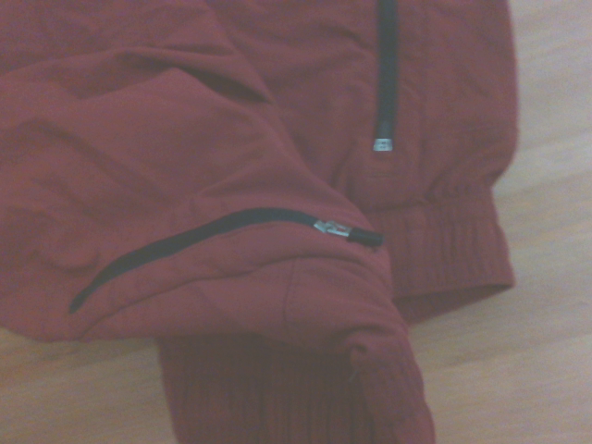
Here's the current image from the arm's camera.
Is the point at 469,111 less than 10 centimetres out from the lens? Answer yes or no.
no
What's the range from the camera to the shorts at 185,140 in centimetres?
around 26.2 centimetres
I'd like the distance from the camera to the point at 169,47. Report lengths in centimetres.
around 29.6 centimetres
